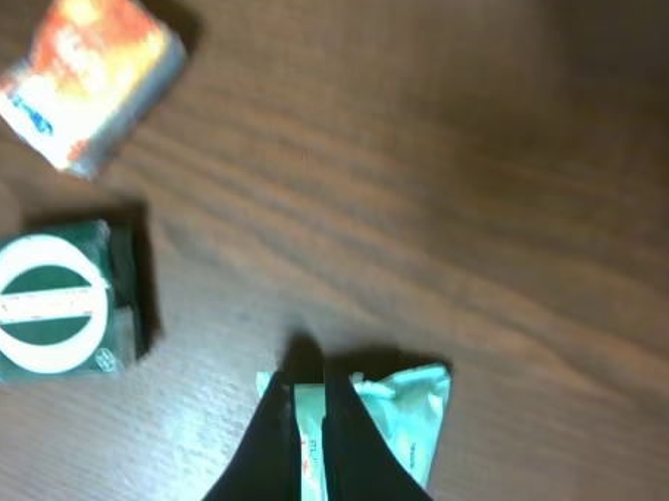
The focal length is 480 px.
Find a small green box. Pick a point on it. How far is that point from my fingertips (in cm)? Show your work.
Where the fingertips would meet: pixel (295, 409), depth: about 9.5 cm
Small green box: pixel (58, 275), depth: about 19.8 cm
Ahead = object depth - fingertip depth = 19.8 - 9.5 = 10.3 cm
Right of the fingertips: about -9.9 cm
Down from the fingertips: about -1.8 cm
Total distance = sqrt(ahead^2 + right^2 + down^2) = sqrt(10.3^2 + (-9.9)^2 + (-1.8)^2) = 14.4 cm
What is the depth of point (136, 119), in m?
0.219
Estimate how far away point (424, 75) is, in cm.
20.7
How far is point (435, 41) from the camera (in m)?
0.206
